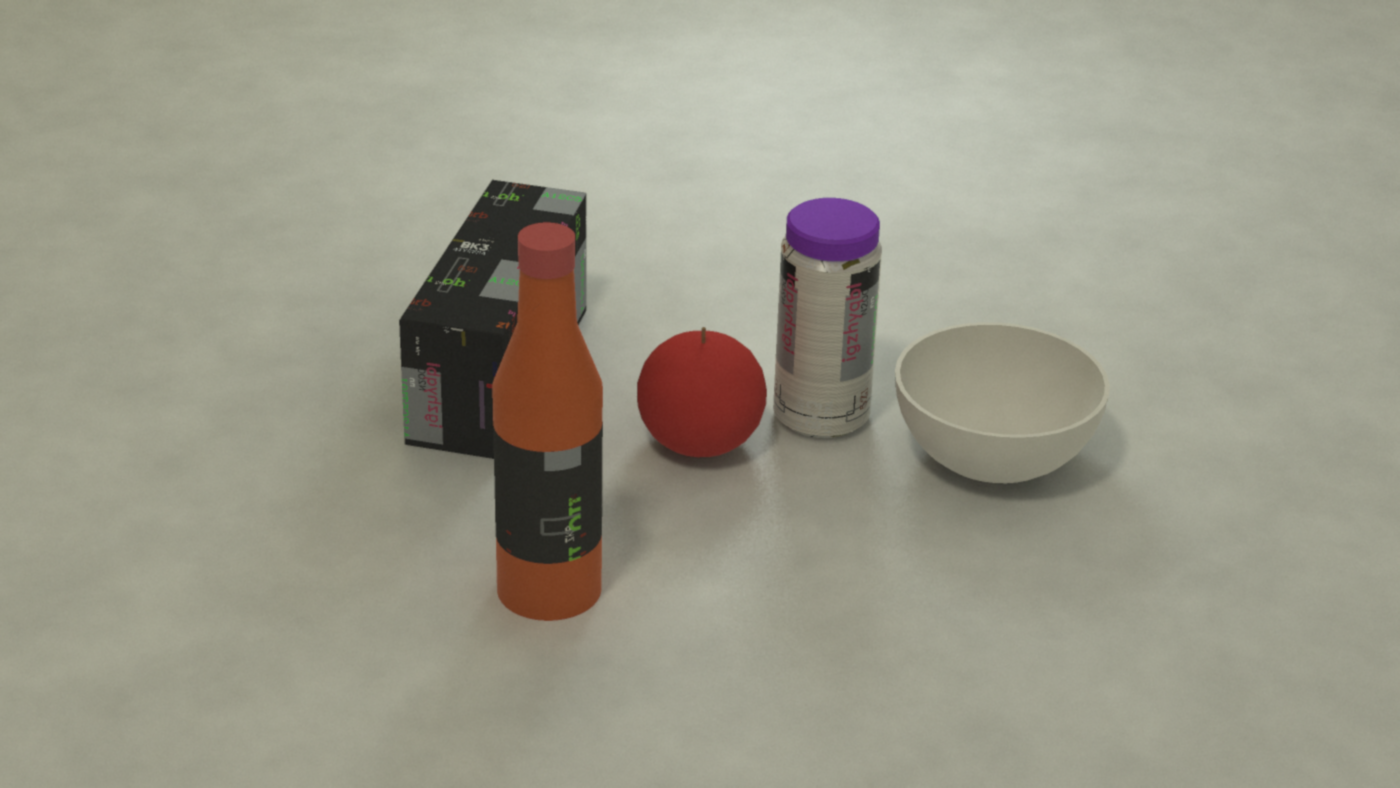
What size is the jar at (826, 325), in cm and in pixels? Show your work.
True size ≈ 15.1 cm
Edges: (819, 437), (834, 198)
Size in the image = √((834 - 819)² + (437 - 198)²) = 239 px
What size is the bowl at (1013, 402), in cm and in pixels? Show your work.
True size ≈ 13.3 cm
Edges: (898, 402), (1106, 402)
Size in the image = 1106 - 898 = 208 px
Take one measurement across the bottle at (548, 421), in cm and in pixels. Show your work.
True size ≈ 5.9 cm
Edges: (493, 421), (602, 421)
Size in the image = 602 - 493 = 109 px
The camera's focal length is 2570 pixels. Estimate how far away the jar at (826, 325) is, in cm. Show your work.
Depth = focal length × true size / size in the image = 2570 × 15.1 / 239 = 162.4 cm
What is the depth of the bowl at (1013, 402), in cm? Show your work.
Depth = focal length × true size / size in the image = 2570 × 13.3 / 208 = 164.3 cm
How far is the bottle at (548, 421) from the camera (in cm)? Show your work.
Depth = focal length × true size / size in the image = 2570 × 5.9 / 109 = 139.1 cm
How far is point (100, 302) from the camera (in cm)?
172.3
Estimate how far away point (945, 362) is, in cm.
161.8
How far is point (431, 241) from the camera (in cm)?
180.3
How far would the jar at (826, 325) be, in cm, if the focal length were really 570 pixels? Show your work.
Depth = focal length × true size / size in the image = 570 × 15.1 / 239 = 36.0 cm
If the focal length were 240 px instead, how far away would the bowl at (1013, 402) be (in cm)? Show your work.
Depth = focal length × true size / size in the image = 240 × 13.3 / 208 = 15.3 cm
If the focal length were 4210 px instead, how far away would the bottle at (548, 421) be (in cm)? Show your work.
Depth = focal length × true size / size in the image = 4210 × 5.9 / 109 = 227.9 cm
